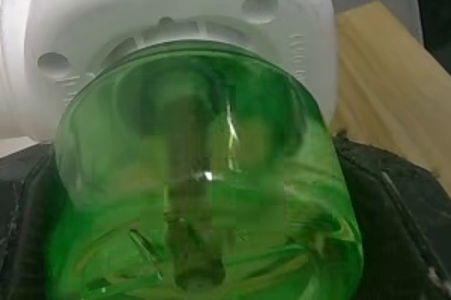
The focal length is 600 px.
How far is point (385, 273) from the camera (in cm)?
7.1
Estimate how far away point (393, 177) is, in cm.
7.6
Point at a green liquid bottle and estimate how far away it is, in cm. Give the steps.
Location: (205, 240)
Edges: (68, 198), (348, 198)
Span in pixels = 348 − 68 = 280 px
Real span ≈ 3.6 cm
Depth = focal length × real span ÷ span in pixels = 600 × 3.6 ÷ 280 = 7.7 cm
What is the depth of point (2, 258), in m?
0.07
